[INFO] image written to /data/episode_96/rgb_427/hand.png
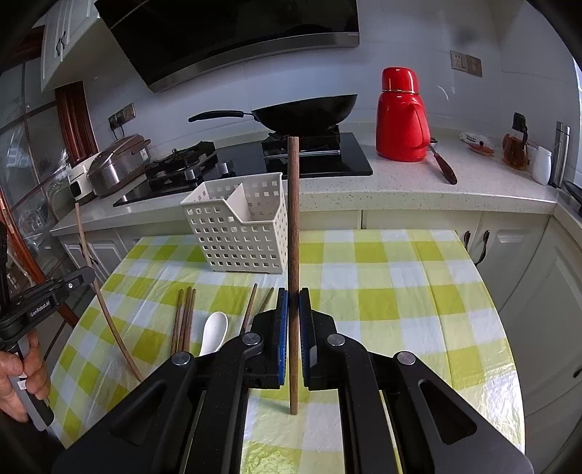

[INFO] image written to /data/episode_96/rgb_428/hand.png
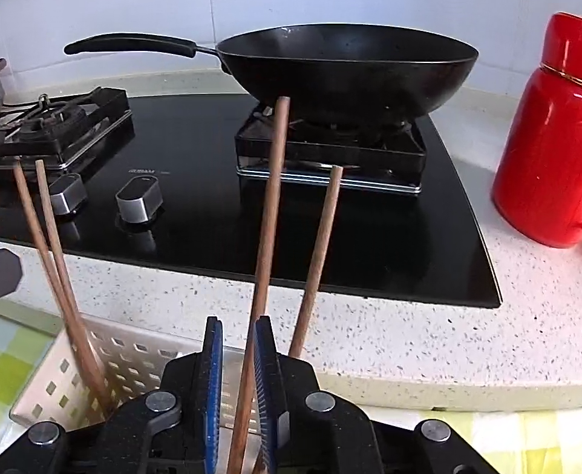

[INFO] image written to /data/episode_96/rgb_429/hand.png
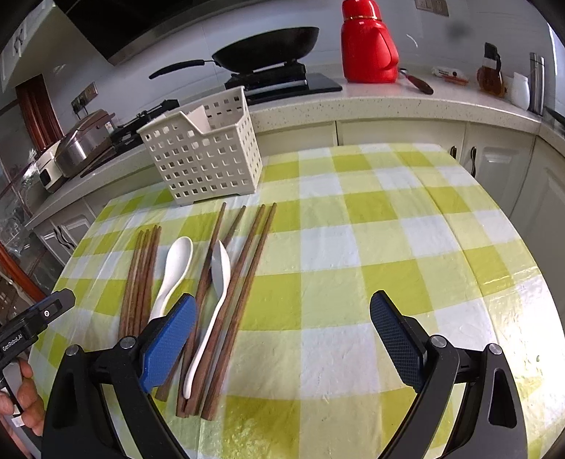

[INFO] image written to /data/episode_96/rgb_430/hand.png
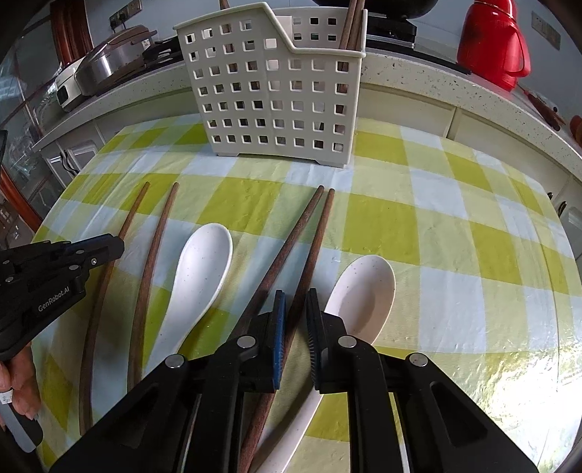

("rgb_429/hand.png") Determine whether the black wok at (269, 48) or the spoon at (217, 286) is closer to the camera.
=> the spoon
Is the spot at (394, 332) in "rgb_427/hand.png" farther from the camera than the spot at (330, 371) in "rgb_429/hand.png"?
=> yes
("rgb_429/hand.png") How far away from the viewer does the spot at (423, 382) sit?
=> approximately 5.3 cm
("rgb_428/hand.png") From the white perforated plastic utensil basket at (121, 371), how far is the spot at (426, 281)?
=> approximately 24.8 cm
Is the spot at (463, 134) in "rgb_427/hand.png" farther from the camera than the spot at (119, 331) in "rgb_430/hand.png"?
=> yes
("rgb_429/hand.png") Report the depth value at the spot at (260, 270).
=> approximately 22.2 cm
